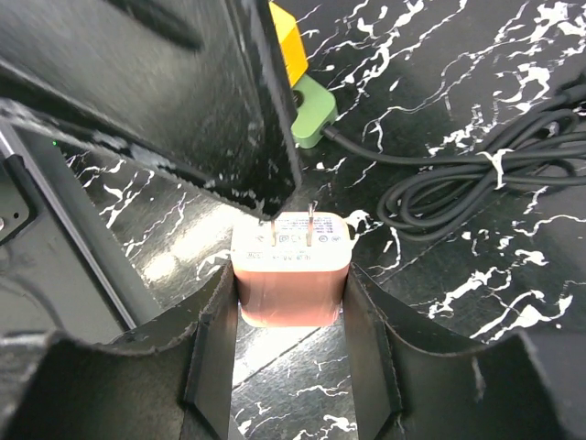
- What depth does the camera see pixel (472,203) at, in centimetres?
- 27.5 centimetres
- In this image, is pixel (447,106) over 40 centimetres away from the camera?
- No
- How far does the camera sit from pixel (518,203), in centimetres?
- 29.2 centimetres
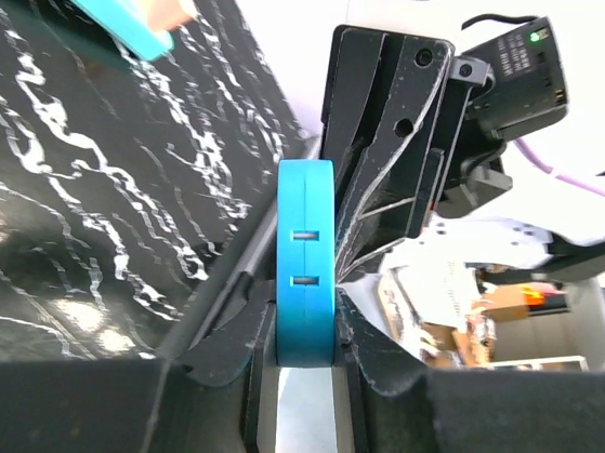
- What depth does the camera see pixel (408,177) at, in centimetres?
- 21.9 centimetres
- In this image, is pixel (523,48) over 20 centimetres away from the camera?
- Yes
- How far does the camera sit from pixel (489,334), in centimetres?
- 424.9 centimetres
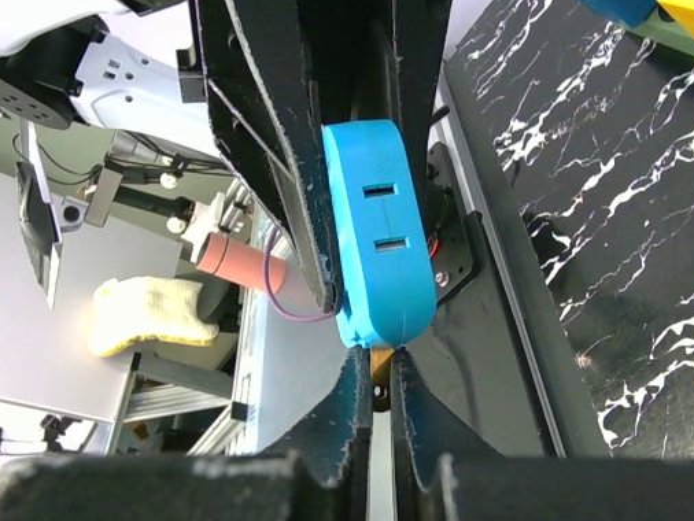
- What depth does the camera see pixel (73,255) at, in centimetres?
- 240.9 centimetres
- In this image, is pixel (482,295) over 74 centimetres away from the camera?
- No
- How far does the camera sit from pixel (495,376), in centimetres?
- 39.0 centimetres
